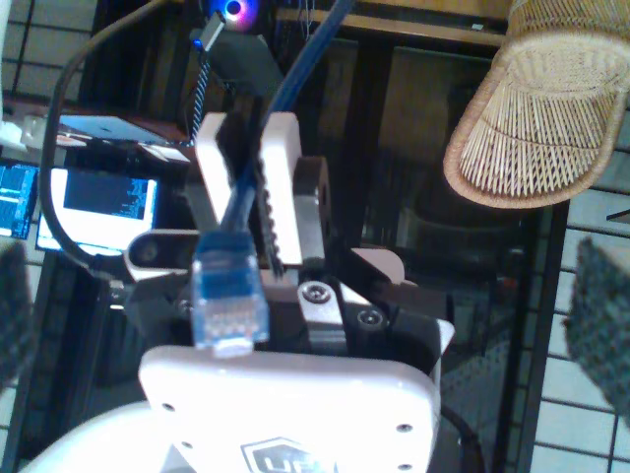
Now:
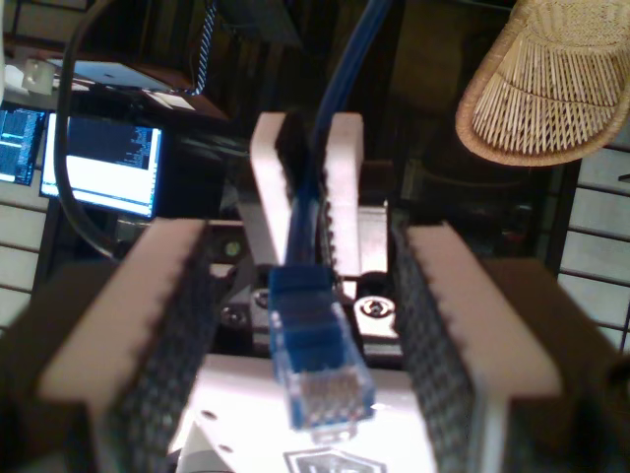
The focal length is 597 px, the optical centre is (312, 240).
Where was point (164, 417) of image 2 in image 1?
on the gripper
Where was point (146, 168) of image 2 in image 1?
[141, 218]
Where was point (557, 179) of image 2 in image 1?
[547, 222]
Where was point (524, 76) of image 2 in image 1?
[508, 122]
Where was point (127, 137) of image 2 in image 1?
[123, 189]
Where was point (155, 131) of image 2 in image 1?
[150, 182]
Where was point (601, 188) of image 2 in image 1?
[590, 228]
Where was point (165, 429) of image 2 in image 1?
on the gripper
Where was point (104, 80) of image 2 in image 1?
[101, 134]
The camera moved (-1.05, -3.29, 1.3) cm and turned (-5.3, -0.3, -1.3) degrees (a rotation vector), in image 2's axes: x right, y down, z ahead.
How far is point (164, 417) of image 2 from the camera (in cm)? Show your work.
In image 1: it moves with the camera, so can't triangulate
Estimated depth ≈ 8.2 cm
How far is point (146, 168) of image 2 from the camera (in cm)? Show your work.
In image 1: (141, 218)
Lens distortion: small
Corrected for the turn = (141, 218) rotated by (5.3, 0.3, 1.3) degrees = (144, 159)
Disparity in y = 159 - 168 = -9 px, too small to triangulate
Estimated depth ≈ 214.0 cm
